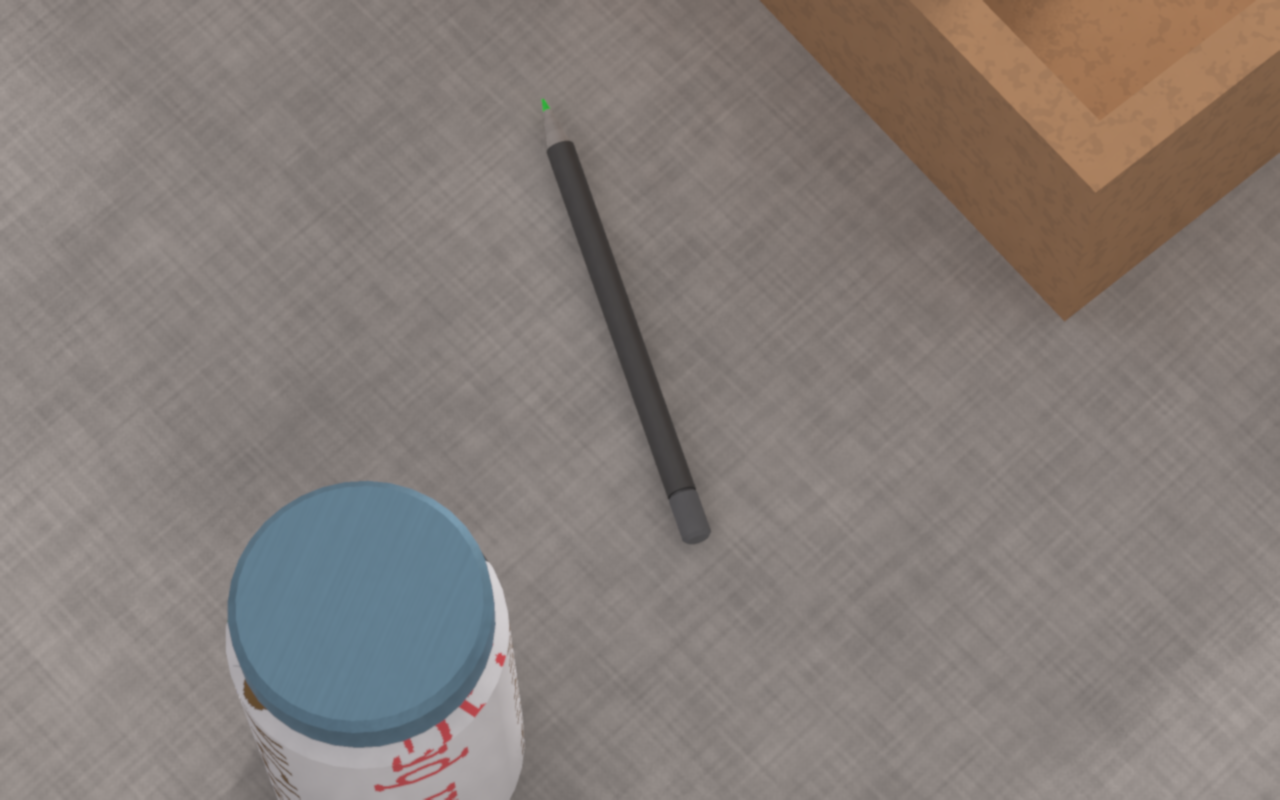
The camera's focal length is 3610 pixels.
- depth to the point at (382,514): 77.4 centimeters.
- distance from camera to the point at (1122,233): 88.2 centimeters.
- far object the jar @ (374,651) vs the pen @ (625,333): The pen.
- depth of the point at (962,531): 88.7 centimeters.
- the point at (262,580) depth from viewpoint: 76.9 centimeters.
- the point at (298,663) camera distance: 76.2 centimeters.
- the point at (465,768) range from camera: 80.0 centimeters.
